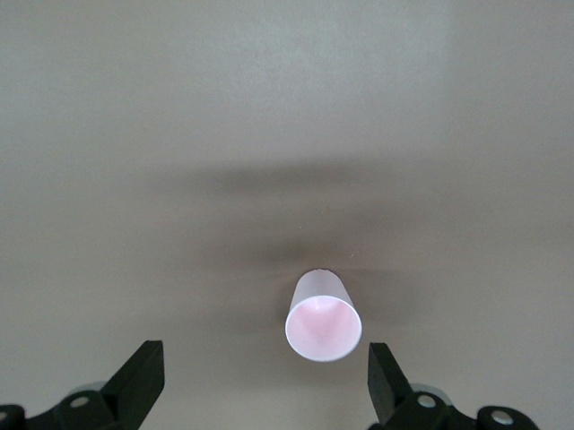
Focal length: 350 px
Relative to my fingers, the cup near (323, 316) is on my right.
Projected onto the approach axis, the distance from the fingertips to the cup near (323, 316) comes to 24.0 cm.
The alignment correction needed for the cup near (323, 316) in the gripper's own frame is 4.9 cm right and 7.5 cm down.
